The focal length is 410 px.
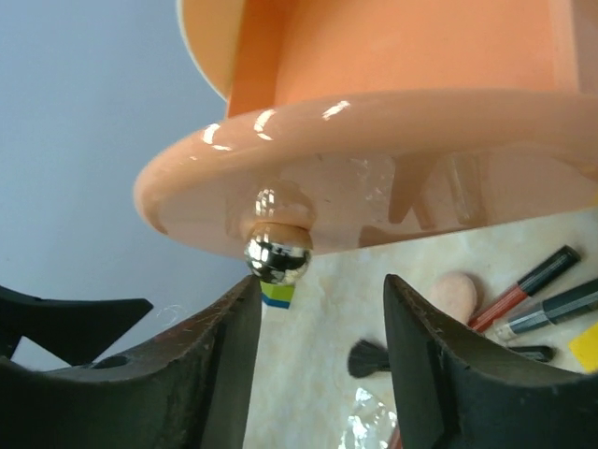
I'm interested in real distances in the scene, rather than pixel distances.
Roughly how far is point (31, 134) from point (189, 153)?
559 millimetres

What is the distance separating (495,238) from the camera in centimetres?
29.1

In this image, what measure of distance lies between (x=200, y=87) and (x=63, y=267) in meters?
0.325

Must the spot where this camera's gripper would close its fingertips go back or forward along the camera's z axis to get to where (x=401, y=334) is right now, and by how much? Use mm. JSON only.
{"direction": "back", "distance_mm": 41}

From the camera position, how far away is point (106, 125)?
22.76 inches

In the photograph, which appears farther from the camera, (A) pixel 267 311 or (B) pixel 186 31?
(A) pixel 267 311

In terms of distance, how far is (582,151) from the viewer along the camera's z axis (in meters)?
0.077

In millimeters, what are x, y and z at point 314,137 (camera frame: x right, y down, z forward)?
(3, -18, 83)

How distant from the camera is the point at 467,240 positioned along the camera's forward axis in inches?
12.33

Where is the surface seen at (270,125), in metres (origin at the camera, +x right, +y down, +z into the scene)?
(-0.006, -0.021, 0.086)

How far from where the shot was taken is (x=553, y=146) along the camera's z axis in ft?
0.250

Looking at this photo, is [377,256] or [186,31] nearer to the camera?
[186,31]

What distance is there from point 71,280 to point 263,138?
0.623m

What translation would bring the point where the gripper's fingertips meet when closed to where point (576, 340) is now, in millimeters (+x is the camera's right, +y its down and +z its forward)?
(141, 41, 56)

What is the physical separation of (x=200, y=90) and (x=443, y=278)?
463mm

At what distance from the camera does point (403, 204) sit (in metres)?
0.109

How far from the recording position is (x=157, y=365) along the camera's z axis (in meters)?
0.073

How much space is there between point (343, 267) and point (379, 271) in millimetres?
64

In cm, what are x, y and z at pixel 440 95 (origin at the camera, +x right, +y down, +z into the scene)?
(2.8, -2.5, 7.7)

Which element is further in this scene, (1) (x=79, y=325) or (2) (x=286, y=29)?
(1) (x=79, y=325)

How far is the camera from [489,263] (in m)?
0.290

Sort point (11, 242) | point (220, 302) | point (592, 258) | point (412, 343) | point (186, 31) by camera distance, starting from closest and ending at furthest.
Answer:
point (412, 343) < point (220, 302) < point (186, 31) < point (592, 258) < point (11, 242)

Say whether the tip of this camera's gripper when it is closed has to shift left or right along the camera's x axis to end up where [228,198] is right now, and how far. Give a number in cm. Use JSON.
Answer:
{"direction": "left", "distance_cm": 2.8}

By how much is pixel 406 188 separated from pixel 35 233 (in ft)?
2.020

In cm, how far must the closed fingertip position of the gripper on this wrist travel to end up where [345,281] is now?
30.4

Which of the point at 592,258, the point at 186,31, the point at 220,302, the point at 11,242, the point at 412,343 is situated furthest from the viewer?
the point at 11,242

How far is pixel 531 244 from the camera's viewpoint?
0.264 meters
